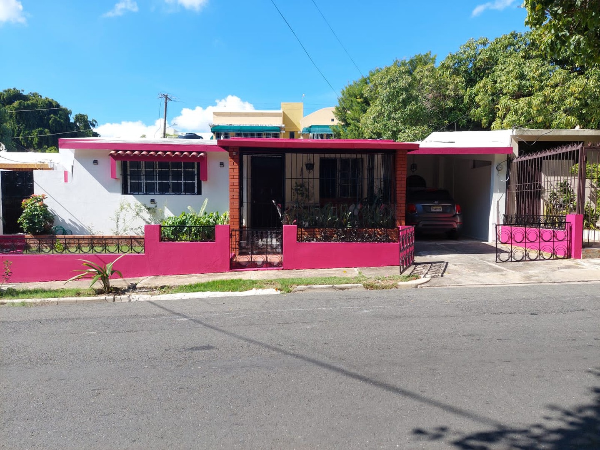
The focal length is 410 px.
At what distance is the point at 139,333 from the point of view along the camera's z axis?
17.5ft

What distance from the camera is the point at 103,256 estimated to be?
9281 mm

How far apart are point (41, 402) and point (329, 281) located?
5.18 m

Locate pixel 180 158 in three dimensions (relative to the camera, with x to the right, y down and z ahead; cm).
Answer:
(-343, -189, 1177)

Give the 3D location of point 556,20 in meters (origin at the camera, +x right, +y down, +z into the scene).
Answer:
(3.54, -2.83, 5.69)

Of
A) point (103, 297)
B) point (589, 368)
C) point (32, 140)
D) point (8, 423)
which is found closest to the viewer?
point (8, 423)

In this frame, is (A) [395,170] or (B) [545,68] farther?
(B) [545,68]

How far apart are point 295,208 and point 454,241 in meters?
5.32

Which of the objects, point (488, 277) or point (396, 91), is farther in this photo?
point (396, 91)

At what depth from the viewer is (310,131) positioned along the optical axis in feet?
119

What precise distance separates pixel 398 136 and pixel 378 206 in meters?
9.72

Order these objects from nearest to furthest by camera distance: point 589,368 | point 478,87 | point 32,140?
1. point 589,368
2. point 478,87
3. point 32,140

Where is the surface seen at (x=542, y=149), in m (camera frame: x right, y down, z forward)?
(7.37, -2.30, 12.52)

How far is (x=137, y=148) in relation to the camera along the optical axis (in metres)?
11.7

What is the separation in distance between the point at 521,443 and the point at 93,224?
1209 centimetres

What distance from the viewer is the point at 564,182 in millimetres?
10922

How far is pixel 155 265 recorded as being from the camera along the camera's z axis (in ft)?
30.6

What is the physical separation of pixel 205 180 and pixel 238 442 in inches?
390

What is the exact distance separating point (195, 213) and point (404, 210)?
5863mm

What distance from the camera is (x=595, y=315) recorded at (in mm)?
5422

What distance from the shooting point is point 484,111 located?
17.1 metres

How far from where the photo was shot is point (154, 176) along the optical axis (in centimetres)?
1233

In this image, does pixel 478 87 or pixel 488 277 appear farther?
pixel 478 87
